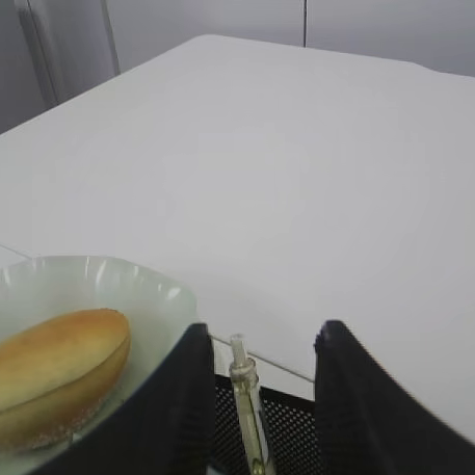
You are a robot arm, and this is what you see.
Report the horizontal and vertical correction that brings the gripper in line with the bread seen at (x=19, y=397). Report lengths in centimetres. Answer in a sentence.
The planar move that aligns the end effector with the bread seen at (x=19, y=397) is 13.3 cm left and 12.9 cm down.
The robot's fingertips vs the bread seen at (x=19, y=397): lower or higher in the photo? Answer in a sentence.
In the photo, the robot's fingertips appear higher than the bread seen at (x=19, y=397).
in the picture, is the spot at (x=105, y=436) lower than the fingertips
Yes.
